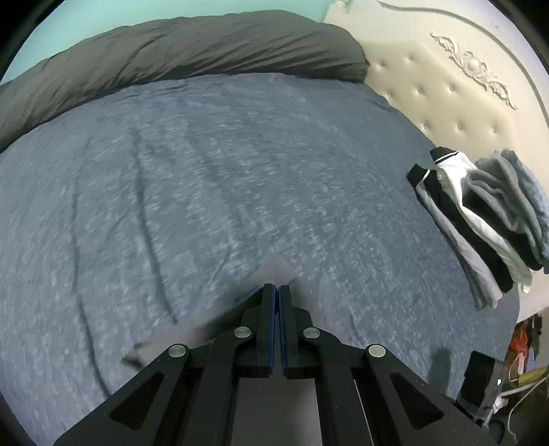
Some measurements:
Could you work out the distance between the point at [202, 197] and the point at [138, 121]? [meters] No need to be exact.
That's roughly 0.25 m.
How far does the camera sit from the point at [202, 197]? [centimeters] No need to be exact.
I'd say 26 cm.
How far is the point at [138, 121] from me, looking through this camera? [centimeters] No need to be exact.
30 cm.
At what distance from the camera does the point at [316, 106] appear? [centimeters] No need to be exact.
I'd say 48 cm.
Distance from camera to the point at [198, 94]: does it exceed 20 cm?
Yes.
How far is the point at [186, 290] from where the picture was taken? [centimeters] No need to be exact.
20 cm.
